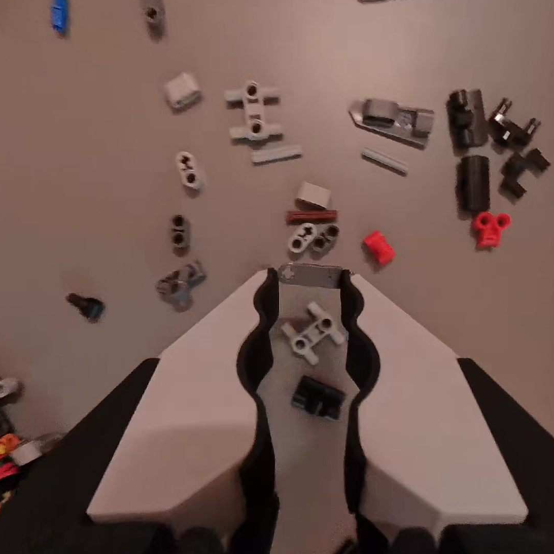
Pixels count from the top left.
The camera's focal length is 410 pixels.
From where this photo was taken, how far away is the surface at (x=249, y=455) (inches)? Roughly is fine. 3
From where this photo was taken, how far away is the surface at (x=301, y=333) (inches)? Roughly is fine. 8
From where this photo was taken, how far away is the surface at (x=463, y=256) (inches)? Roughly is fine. 8
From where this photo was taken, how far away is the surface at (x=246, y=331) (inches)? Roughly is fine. 4
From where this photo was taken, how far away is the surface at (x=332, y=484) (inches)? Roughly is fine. 8
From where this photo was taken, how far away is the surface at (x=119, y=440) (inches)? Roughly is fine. 3
